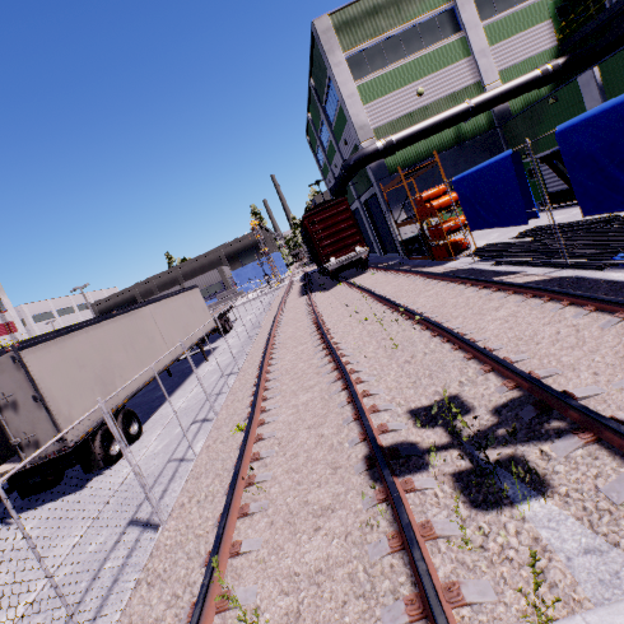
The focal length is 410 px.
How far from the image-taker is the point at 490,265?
13893mm

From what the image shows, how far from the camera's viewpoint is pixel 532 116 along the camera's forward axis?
22491 mm

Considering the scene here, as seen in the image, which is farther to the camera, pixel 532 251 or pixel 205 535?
pixel 532 251

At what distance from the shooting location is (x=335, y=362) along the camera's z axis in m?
9.87

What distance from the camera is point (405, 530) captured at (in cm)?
366

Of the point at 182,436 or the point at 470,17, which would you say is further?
the point at 470,17

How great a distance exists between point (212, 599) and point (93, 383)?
30.0 ft

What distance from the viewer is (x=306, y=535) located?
444cm

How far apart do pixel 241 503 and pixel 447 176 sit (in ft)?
82.3

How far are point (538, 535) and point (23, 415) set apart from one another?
1064cm

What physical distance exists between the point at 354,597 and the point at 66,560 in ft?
19.1

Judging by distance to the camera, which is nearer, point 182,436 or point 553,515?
point 553,515

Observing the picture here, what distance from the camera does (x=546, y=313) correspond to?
7646mm

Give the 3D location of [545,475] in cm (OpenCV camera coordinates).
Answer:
(227, 160, 409)

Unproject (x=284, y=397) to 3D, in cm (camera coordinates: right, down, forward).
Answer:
(-62, 192, 906)

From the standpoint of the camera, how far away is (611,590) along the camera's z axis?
2904 millimetres

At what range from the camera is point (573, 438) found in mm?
4260

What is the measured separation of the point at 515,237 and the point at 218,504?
51.8 ft

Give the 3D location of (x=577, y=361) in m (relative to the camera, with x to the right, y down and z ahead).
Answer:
(3.59, 0.67, 5.74)

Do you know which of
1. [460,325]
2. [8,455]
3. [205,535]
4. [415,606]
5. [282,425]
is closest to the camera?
[415,606]

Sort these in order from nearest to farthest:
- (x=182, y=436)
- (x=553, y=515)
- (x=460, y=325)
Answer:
(x=553, y=515) → (x=460, y=325) → (x=182, y=436)

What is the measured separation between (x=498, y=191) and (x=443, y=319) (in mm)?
4528

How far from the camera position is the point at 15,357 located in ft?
30.0
